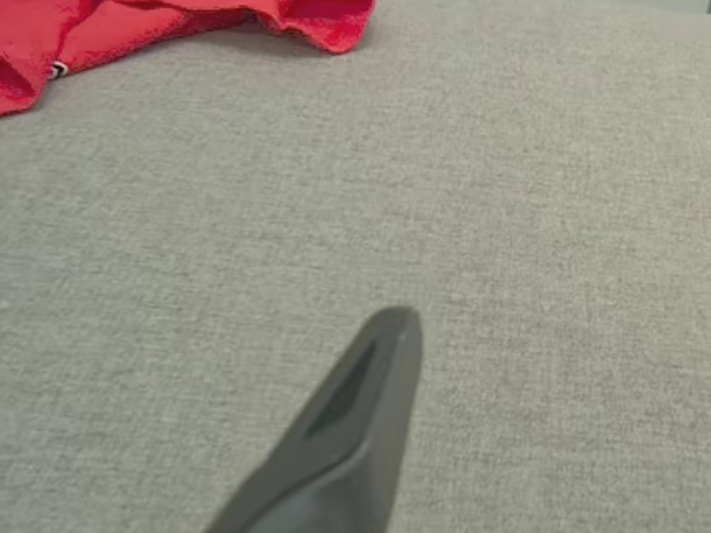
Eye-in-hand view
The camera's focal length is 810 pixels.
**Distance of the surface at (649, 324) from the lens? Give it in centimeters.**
around 22.0 centimeters

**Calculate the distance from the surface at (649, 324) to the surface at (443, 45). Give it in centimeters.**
around 18.9 centimeters

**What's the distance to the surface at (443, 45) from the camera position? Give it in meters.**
around 0.363 meters

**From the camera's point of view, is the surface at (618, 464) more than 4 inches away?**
yes

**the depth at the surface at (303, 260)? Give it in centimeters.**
around 24.8 centimeters

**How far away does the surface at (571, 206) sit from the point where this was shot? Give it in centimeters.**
around 26.3 centimeters

